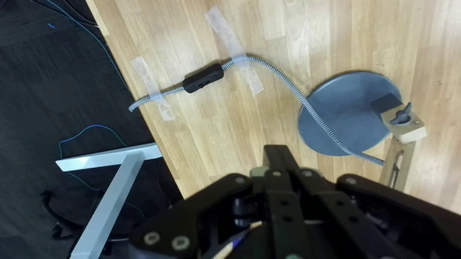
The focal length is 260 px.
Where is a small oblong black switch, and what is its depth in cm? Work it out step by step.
Location: (210, 75)
Edge pixels: (183, 88), (222, 68)
Apparent size = √((222 - 183)² + (88 - 68)²) = 44 px
Actual size ≈ 5.9 cm
Depth = focal length · actual size / apparent size = 260 · 5.9 / 44 = 34.9 cm
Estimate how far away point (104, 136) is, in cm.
135.7
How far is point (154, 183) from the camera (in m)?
1.532
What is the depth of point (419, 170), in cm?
46.4
